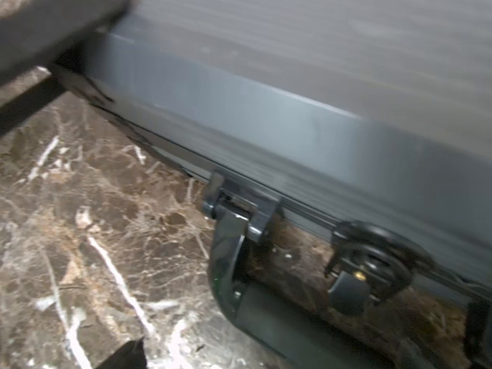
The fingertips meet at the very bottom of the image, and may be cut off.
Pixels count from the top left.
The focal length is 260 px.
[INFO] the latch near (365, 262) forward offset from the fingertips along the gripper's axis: 0.4 inches
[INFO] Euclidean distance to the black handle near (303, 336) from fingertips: 1.2 inches
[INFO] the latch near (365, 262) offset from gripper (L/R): Right 1.3 inches
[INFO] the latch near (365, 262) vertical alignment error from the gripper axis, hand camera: Up 1.2 inches
